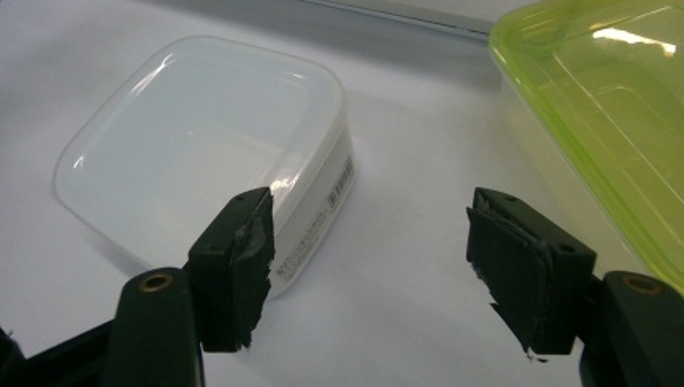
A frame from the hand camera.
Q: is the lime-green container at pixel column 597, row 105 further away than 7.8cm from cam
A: yep
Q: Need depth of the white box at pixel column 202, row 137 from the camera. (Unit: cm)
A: roughly 15.6cm
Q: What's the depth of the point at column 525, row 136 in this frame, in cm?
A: roughly 19.7cm
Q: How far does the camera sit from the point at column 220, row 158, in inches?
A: roughly 5.8in
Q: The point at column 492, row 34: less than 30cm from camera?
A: yep
